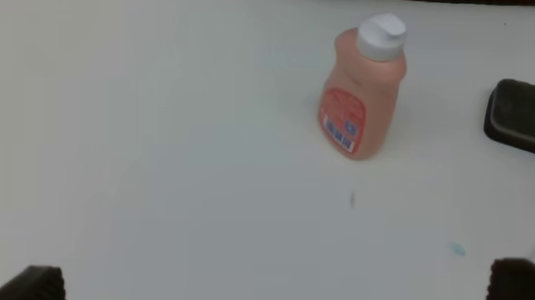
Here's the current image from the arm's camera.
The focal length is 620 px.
What move, in inches along the camera axes (x forward, y left, z up), would bring the gripper's fingertips exactly to the pink bottle?
(9.5, -2.3, 2.1)
In inches, what are the coordinates of the dark grey eraser in a camera-aligned frame (x forward, y left, z up) whose origin is the gripper's fingertip point?
(12.3, -7.4, 1.5)
